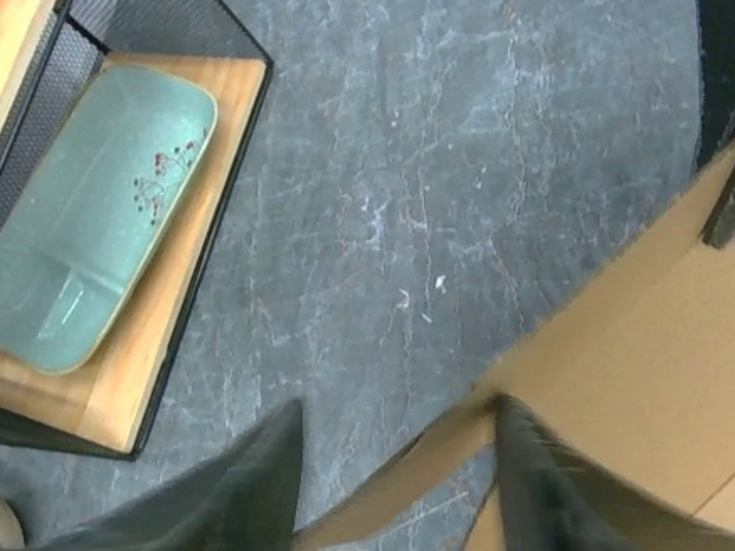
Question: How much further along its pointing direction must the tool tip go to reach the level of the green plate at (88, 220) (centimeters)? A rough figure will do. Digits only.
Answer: 27

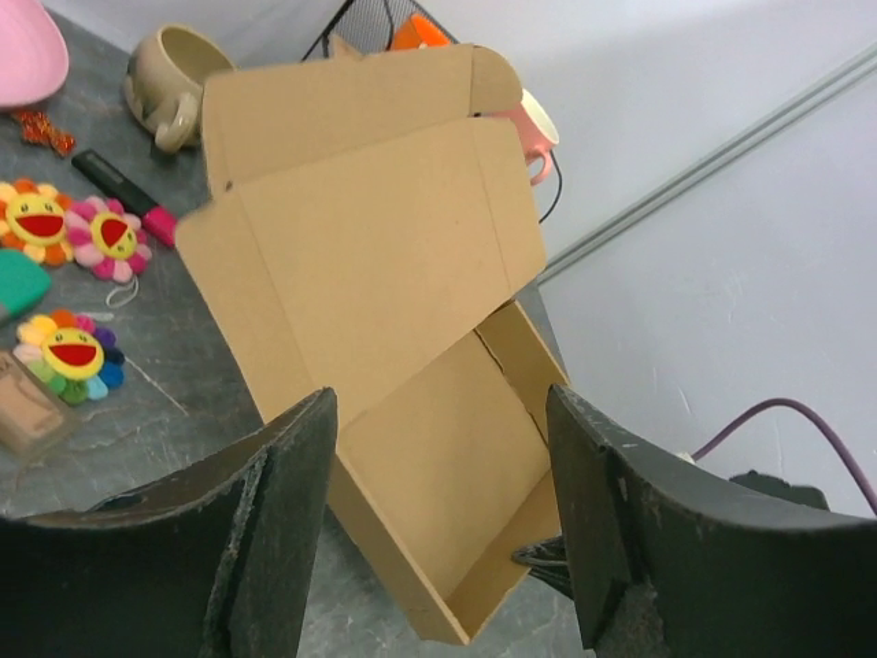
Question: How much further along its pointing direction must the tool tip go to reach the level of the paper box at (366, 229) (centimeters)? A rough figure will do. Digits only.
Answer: 23

